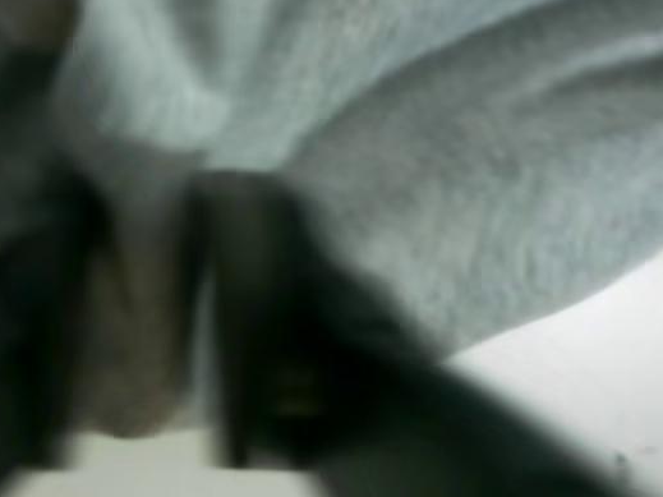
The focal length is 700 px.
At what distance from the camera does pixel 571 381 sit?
25.6 cm

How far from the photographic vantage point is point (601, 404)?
0.27 meters

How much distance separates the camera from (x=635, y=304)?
0.26 meters

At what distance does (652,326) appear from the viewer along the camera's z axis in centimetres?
26.8
